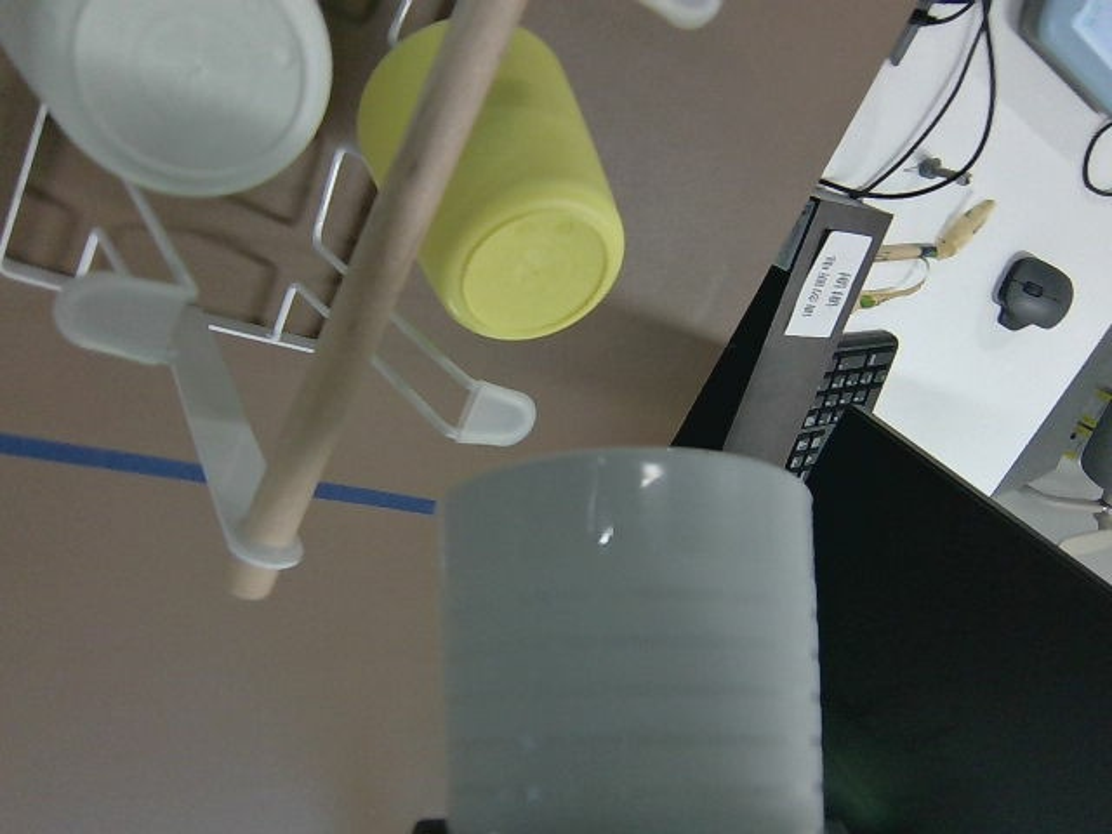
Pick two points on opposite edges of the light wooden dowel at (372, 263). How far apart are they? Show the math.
Actual span ≈ 1.1 cm
Opposite edges: (353, 255), (405, 278)
Span in the image = √((405 - 353)² + (278 - 255)²) = 57 px
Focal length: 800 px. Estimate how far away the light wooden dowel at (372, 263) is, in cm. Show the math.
Distance from the camera = focal length · actual span / span in the image = 800 · 1.1 / 57 = 15.4 cm
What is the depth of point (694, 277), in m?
0.422
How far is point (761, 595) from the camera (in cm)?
12.5
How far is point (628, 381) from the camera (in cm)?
45.5
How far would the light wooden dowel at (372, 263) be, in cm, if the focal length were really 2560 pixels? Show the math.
Distance from the camera = focal length · actual span / span in the image = 2560 · 1.1 / 57 = 49.4 cm
